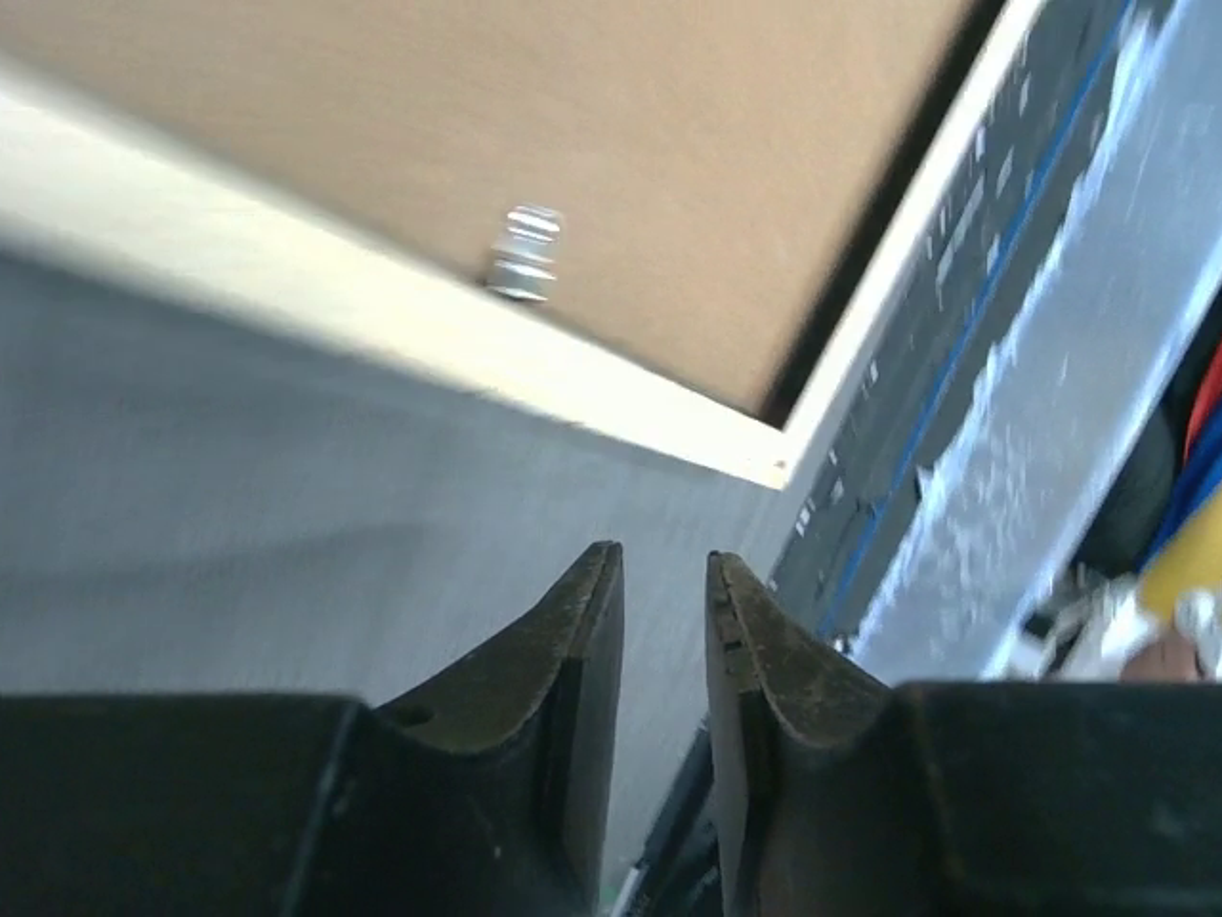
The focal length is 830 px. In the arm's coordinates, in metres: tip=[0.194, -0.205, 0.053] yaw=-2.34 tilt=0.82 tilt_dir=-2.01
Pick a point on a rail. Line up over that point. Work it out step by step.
Rail: at (249, 287)
Going straight down, the gripper lands at: (504, 454)
Error right in the image ≈ -0.040 m
Error up in the image ≈ 0.053 m
Image right, in the arm's axes = (cos(yaw), sin(yaw)) = (cos(-2.34), sin(-2.34)) = (-0.696, -0.718)
Image up, in the arm's axes = (-sin(yaw), cos(yaw)) = (0.718, -0.696)
Move = error right × image right + error up × image up = -0.040 × (-0.696, -0.718) + 0.053 × (0.718, -0.696) = (0.066, -0.008) m
Goal = tip + move = (0.194, -0.205) + (0.066, -0.008) = (0.260, -0.213) m
Distance to move = √(0.066² + (-0.008)²) = 0.066 m
Lined up to begin with (within 0.02 m)? 0.066 ≥ 0.02, so no
